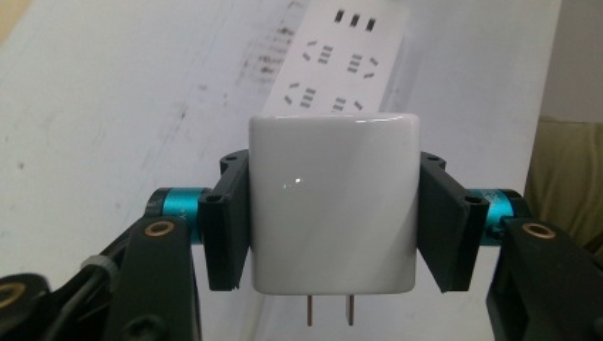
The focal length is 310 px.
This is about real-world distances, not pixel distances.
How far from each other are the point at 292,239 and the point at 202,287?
0.178 m

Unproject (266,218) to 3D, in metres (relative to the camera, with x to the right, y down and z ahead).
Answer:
(-0.010, 0.014, 0.089)

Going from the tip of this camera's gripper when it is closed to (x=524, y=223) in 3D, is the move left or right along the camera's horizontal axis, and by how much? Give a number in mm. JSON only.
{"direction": "right", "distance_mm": 43}

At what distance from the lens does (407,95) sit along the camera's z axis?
272mm

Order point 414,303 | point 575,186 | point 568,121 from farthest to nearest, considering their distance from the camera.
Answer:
point 568,121 > point 575,186 > point 414,303

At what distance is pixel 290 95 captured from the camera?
24.5 cm

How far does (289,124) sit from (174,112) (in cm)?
22.4

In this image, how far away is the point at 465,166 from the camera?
9.95 inches

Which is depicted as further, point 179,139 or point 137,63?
point 137,63

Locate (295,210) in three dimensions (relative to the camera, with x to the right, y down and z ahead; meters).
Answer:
(-0.002, 0.012, 0.088)

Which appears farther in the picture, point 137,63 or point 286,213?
point 137,63

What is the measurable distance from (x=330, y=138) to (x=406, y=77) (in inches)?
8.70

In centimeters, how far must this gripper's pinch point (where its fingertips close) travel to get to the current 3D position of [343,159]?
2.8

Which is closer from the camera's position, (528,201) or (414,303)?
(414,303)

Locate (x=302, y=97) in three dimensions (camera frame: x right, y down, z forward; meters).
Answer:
(0.000, -0.058, 0.244)

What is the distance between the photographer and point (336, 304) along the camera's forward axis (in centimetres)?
22.9

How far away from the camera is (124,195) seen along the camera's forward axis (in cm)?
25.9

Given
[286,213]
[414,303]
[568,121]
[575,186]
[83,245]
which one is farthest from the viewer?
[568,121]

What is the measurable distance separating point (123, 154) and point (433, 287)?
0.277 meters

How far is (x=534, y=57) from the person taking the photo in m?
0.276

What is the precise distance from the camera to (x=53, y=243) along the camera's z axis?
251mm

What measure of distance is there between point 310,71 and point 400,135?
0.582 ft

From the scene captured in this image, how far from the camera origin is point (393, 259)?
0.298ft

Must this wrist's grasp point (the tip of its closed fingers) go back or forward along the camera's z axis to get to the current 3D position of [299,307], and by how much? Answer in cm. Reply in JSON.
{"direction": "forward", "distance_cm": 11.6}

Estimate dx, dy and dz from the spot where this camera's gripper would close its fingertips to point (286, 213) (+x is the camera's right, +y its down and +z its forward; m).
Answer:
(-0.014, 0.005, -0.025)

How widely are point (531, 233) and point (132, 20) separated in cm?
36.2

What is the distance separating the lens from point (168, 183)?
26.0 cm
